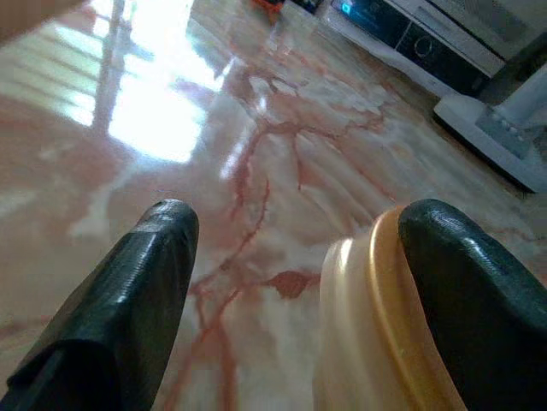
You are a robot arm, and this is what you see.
- depth of the spot at pixel x=85, y=287 (mm): 61
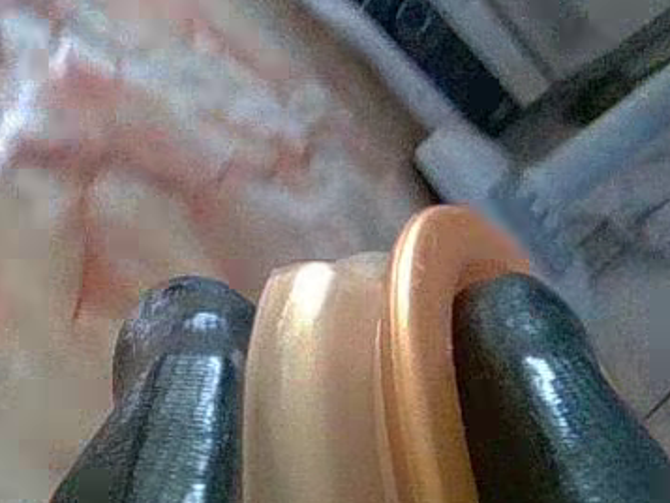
- depth of the spot at pixel x=348, y=4 (mm): 969
